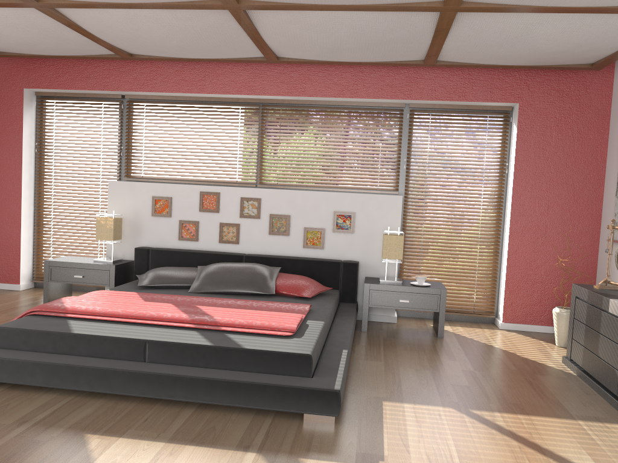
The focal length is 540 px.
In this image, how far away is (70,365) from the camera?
284cm

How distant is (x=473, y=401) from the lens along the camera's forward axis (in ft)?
10.2

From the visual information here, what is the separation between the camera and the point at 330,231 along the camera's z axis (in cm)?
509

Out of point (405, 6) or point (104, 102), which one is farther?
point (104, 102)

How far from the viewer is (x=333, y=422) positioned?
2700mm

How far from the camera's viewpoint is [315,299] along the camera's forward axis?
172 inches

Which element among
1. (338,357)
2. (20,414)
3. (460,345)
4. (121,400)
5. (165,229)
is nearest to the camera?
(20,414)

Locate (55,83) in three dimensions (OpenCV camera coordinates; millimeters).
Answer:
(-2580, -1510, 5454)

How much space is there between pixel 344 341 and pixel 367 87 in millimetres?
2590

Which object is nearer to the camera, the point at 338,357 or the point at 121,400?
the point at 121,400

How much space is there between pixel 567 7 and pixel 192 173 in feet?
12.0

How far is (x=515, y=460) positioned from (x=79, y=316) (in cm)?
257

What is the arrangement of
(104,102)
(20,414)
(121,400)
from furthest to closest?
(104,102) > (121,400) > (20,414)

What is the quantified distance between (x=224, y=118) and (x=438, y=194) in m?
2.27

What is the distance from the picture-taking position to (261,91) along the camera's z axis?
17.0 feet

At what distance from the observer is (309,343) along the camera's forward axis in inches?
120

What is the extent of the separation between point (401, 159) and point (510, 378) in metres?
2.43

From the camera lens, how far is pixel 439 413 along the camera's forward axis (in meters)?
2.91

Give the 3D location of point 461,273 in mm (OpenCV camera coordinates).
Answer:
(1485, 409, 5215)

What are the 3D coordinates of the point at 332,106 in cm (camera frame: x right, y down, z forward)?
(24, -124, 532)

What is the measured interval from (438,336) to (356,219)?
129 cm

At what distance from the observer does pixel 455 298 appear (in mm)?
5307

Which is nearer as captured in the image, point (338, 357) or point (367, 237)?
point (338, 357)
